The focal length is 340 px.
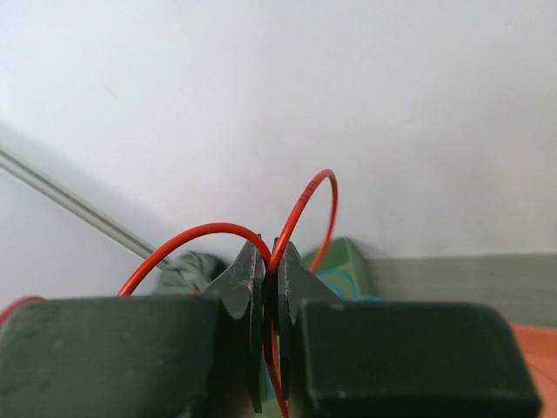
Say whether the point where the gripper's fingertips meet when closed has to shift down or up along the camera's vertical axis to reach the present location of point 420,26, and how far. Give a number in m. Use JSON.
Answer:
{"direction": "up", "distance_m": 0.137}

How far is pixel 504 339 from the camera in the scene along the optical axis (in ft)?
0.104

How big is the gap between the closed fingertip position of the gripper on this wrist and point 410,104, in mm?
189

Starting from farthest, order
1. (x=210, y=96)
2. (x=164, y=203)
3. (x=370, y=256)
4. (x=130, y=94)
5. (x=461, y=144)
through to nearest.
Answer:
(x=164, y=203), (x=370, y=256), (x=130, y=94), (x=210, y=96), (x=461, y=144)

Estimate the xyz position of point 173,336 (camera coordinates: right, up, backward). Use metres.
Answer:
(-0.011, -0.013, -0.035)

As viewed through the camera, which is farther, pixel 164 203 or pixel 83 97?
pixel 164 203

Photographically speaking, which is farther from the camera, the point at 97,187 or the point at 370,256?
the point at 97,187

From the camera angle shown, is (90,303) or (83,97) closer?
(90,303)

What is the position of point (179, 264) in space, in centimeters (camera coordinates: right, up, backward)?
(-20.9, -11.6, -71.0)

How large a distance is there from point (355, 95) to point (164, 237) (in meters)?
0.562

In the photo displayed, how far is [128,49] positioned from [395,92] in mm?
252

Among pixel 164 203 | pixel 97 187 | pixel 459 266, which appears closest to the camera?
pixel 459 266

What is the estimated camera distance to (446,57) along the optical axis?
9.05 inches

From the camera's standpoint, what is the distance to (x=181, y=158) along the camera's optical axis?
449 millimetres

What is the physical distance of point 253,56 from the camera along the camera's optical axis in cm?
28.3

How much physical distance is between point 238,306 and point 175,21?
0.928 feet

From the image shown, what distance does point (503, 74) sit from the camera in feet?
0.741

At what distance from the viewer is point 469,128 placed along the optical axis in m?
0.267

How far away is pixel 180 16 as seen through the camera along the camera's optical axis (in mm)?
277

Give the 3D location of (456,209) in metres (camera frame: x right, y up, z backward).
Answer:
(0.181, -0.001, -0.348)

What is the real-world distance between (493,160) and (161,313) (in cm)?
31.9

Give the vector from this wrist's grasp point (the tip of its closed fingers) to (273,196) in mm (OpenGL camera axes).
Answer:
(-5, 34, -297)

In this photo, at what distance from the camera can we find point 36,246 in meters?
0.650

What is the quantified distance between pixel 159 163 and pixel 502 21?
41.2 centimetres

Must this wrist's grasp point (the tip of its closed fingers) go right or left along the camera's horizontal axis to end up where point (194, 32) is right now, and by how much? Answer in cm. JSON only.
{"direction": "left", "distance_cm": 6.9}

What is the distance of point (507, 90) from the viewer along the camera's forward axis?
23.3 centimetres

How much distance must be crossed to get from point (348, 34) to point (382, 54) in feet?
0.093
